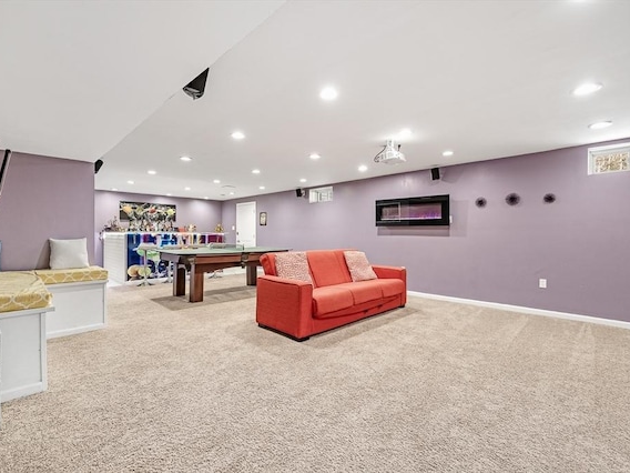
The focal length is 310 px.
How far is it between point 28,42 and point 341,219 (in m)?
6.01

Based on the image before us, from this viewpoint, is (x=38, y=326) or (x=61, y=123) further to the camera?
(x=61, y=123)

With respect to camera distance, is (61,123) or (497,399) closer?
(497,399)

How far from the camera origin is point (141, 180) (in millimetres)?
6862

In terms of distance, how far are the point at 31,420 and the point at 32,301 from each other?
2.50 ft

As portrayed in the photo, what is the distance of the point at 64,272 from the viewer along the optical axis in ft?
10.6

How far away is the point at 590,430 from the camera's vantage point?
6.01 feet

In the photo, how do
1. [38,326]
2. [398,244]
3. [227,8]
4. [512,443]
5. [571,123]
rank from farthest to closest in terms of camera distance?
1. [398,244]
2. [571,123]
3. [38,326]
4. [512,443]
5. [227,8]

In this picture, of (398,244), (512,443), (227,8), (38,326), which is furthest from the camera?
(398,244)

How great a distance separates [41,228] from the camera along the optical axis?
3.71 meters

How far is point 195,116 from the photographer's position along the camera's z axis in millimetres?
3125

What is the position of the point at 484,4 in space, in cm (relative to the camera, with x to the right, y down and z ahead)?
(89, -122, 166)

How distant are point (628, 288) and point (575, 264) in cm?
55

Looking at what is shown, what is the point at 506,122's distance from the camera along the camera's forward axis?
11.1ft

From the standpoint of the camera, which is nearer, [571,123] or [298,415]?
[298,415]

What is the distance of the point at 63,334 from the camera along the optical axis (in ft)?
10.4

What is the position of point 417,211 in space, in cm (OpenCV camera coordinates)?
(188, -46, 581)

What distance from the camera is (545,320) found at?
4.20 m

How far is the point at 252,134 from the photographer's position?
3.78 m

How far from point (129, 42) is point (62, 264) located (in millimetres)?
3189

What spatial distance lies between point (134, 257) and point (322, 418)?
6.20 meters

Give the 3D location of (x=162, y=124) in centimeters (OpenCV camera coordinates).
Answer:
(-171, -125, 340)

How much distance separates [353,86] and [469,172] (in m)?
3.52
